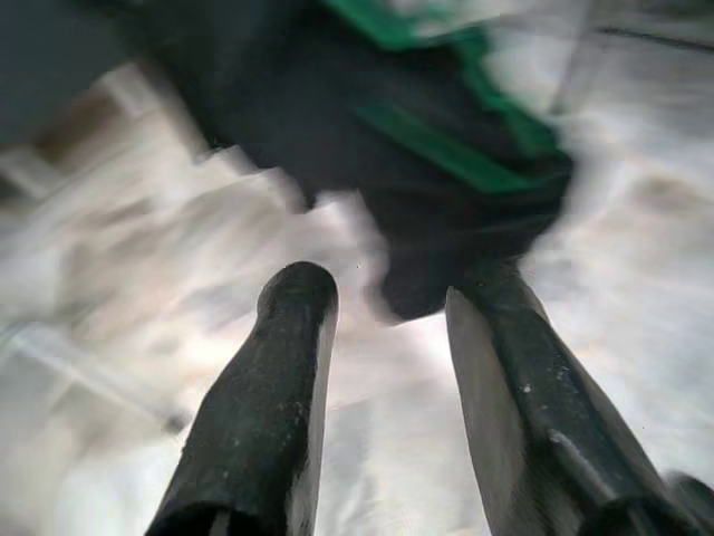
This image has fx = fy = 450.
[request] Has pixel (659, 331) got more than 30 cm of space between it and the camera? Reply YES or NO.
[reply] YES.
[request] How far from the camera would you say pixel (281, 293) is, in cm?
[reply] 8.4
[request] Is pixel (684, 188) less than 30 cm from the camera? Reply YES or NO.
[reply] NO.
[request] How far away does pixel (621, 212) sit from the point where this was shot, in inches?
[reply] 34.2
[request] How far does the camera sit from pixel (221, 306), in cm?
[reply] 96.8
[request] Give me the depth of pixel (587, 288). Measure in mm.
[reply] 834
